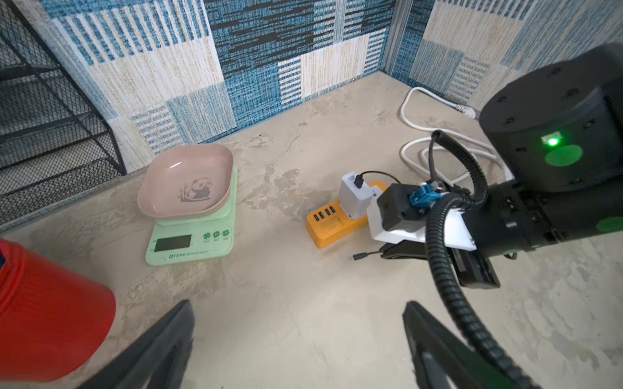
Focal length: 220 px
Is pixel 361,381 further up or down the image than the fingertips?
Down

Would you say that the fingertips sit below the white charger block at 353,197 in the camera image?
Yes

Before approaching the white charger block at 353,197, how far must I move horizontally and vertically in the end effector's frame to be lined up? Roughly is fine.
Right: 0.08 metres, down: 0.07 metres

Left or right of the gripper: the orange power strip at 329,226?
Right

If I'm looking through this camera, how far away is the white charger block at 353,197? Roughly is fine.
About 0.33 metres

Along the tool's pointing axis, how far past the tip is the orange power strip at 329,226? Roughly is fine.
About 0.22 metres

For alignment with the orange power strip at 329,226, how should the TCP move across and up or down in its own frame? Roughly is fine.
Right: 0.04 metres, down: 0.12 metres

